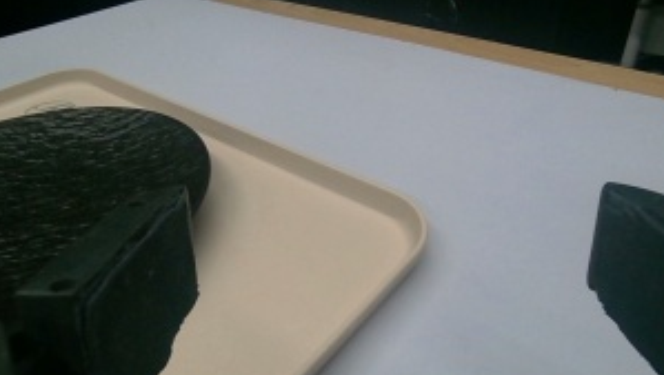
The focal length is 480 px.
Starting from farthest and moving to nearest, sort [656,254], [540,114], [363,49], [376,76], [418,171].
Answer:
[363,49], [376,76], [540,114], [418,171], [656,254]

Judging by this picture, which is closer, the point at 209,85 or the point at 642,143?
the point at 642,143

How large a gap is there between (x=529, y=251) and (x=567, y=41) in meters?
1.561

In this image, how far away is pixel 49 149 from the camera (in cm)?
28.7

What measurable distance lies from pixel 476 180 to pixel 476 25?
164.4 centimetres

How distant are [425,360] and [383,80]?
0.264 m

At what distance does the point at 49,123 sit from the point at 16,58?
0.261 metres

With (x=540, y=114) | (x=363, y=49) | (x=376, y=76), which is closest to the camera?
(x=540, y=114)

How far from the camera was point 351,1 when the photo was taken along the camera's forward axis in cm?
162.1

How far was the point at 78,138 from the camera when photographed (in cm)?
29.4

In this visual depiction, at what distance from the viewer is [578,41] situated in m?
1.523

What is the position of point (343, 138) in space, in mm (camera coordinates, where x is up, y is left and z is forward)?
(34, -8, 331)

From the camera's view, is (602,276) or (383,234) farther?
(383,234)

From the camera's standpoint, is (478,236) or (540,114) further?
(540,114)

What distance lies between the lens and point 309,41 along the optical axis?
0.489 metres

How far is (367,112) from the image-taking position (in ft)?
1.183

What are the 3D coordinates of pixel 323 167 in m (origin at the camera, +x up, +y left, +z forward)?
(0.012, 0.005, 0.281)

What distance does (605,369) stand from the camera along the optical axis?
0.180 m

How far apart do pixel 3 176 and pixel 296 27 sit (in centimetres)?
33.7

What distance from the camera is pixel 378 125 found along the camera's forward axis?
0.343 m

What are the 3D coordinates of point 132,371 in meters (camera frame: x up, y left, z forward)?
(-0.027, 0.029, 0.072)

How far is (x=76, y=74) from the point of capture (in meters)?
0.429

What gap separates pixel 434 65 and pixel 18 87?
13.92 inches
